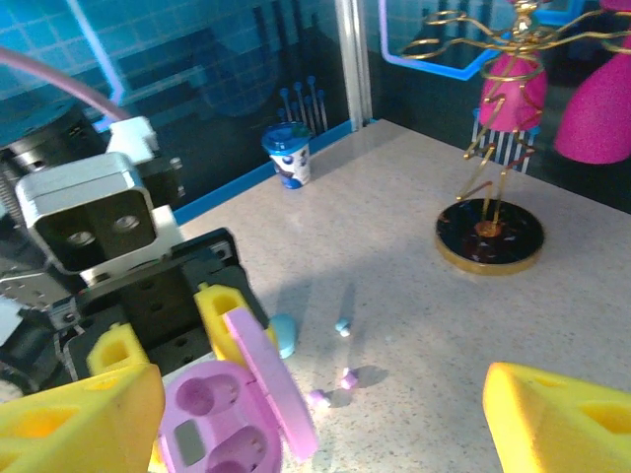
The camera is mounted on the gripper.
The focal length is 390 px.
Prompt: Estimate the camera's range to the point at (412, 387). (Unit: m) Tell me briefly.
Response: The point at (412, 387) is at a depth of 0.447m.

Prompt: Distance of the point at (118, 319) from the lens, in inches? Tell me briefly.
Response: The point at (118, 319) lies at roughly 6.8in from the camera.

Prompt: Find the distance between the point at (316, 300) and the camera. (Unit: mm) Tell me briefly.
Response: The estimated depth of the point at (316, 300) from the camera is 566mm.

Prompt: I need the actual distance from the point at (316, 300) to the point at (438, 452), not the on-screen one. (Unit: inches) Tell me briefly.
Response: The distance of the point at (316, 300) from the point at (438, 452) is about 9.8in.

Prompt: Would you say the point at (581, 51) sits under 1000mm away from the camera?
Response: Yes

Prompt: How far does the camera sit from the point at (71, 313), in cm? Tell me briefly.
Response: The point at (71, 313) is at a depth of 18.5cm.

